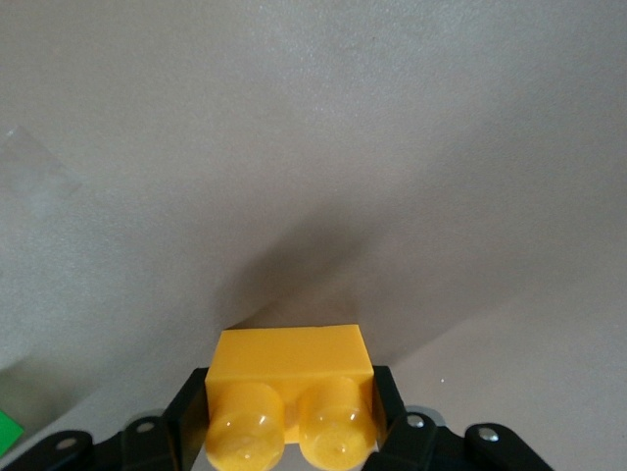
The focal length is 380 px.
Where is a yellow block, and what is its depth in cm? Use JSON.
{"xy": [295, 385], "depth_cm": 13.9}
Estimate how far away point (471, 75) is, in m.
0.153
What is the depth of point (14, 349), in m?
0.165
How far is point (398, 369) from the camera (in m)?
0.183
